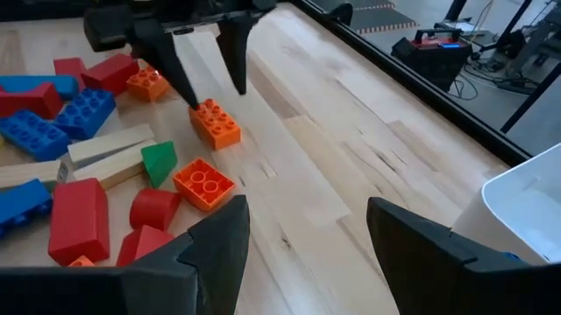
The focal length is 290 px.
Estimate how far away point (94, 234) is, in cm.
20.1
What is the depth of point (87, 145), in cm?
27.5
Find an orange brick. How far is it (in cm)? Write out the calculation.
Position in the image: (215, 121)
Endpoints: (198, 135), (229, 115)
Apparent span = √((229 - 198)² + (135 - 115)²) = 37 px
Real span ≈ 4.3 cm
Distance from the camera = focal length × real span / apparent span = 290 × 4.3 / 37 = 33.7 cm
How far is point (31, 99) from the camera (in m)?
0.294
